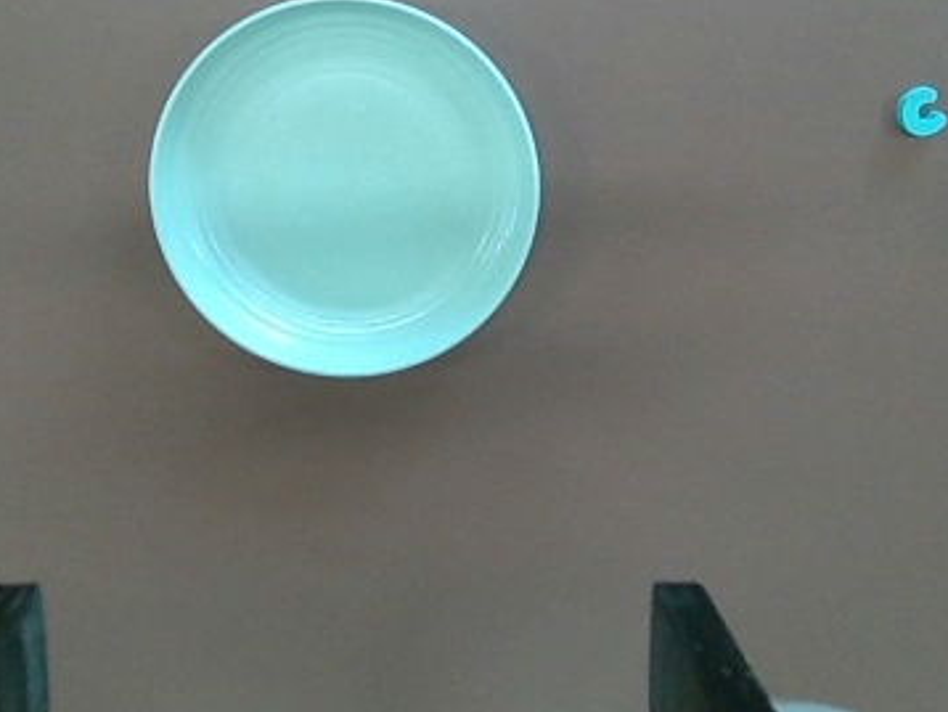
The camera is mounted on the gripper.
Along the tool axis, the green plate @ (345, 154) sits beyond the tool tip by 0.378 meters.
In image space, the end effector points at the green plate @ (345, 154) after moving up.
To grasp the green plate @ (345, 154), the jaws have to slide left.
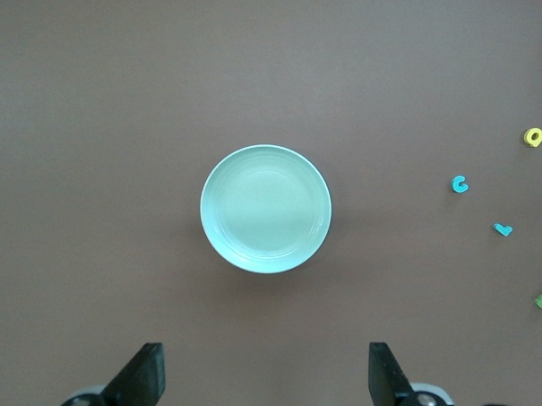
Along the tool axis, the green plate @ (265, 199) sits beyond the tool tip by 0.382 meters.
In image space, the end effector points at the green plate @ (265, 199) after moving up.
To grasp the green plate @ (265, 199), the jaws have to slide left.
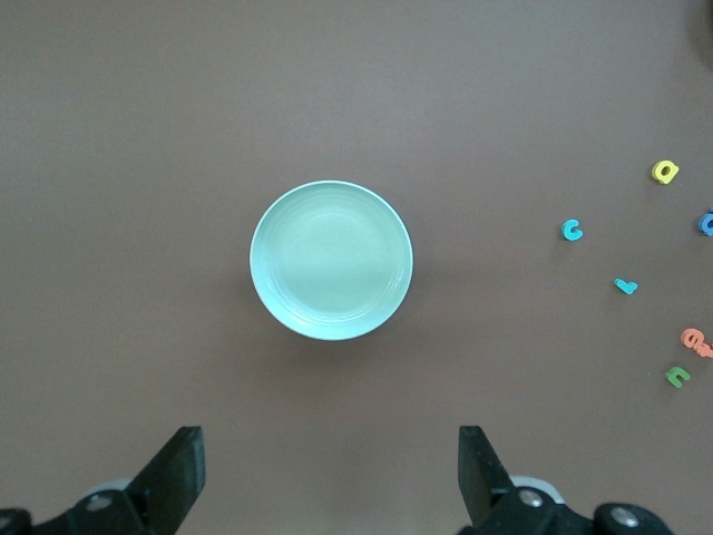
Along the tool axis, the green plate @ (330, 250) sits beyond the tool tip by 0.382 meters.
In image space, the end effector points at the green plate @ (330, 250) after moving up.
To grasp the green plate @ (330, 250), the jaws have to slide left.
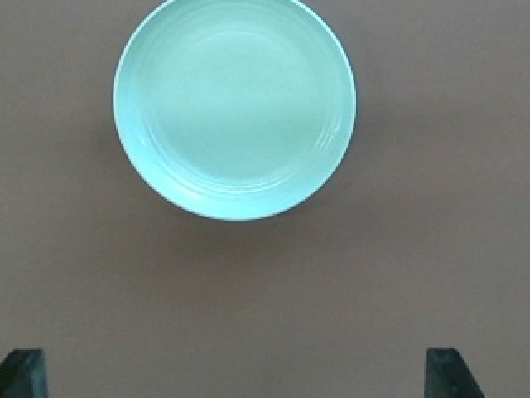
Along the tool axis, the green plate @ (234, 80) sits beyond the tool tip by 0.380 meters.
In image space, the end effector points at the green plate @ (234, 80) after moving up.
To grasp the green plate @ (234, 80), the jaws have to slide left.
